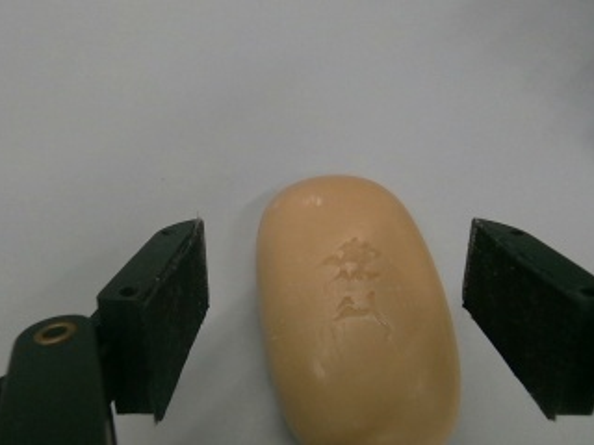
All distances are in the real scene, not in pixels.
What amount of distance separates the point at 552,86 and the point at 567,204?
0.070 metres

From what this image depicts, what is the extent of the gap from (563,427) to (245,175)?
5.46 inches

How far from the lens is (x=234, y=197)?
157mm

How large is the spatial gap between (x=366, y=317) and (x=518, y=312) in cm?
4.2

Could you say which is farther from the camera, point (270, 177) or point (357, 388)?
point (270, 177)

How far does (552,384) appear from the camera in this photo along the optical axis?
0.235 ft

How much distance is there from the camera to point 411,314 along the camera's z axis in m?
0.115

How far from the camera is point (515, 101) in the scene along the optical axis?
192 millimetres

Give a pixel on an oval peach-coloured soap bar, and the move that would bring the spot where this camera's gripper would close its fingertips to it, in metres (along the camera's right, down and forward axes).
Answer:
(359, 306), offset (0.009, 0.016, 0.001)

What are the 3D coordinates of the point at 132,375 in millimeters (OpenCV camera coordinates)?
(-28, 26, 69)

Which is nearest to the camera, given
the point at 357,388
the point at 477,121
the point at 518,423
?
the point at 357,388

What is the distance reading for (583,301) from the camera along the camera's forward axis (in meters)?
0.066

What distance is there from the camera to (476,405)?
128mm

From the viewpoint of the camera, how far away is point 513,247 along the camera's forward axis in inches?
3.29

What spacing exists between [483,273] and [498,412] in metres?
0.065

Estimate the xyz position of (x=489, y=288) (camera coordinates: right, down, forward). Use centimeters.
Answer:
(4.3, 1.5, 9.0)

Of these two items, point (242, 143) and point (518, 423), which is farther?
point (242, 143)

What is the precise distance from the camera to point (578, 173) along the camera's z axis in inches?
6.88
